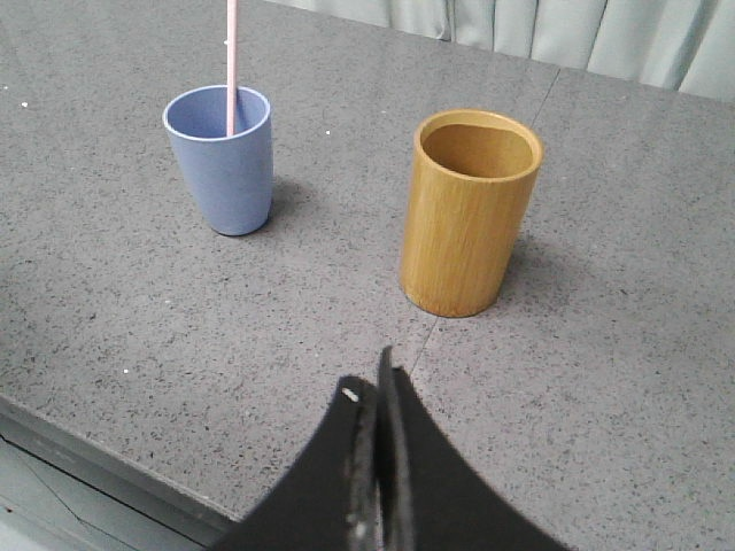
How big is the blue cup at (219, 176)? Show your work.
Actual size ≈ 11.9 cm
Opposite edges: (215, 85), (222, 233)
Size in pixels = √((222 - 215)² + (233 - 85)²) = 148 px
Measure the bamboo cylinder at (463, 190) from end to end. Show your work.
Actual size ≈ 14.8 cm
Opposite edges: (425, 309), (489, 112)
Size in pixels = √((489 - 425)² + (309 - 112)²) = 207 px
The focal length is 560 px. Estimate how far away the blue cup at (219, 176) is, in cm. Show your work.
Distance from the camera = focal length · actual size / size in pixels = 560 · 11.9 / 148 = 45.0 cm
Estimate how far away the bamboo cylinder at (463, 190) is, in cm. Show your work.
Distance from the camera = focal length · actual size / size in pixels = 560 · 14.8 / 207 = 40.0 cm
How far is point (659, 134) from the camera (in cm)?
61.1
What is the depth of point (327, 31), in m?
0.771
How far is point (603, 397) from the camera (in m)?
0.383
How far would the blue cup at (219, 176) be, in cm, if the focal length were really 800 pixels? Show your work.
Distance from the camera = focal length · actual size / size in pixels = 800 · 11.9 / 148 = 64.3 cm
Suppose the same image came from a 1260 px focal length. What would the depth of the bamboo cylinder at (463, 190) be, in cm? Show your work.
Distance from the camera = focal length · actual size / size in pixels = 1260 · 14.8 / 207 = 90.1 cm
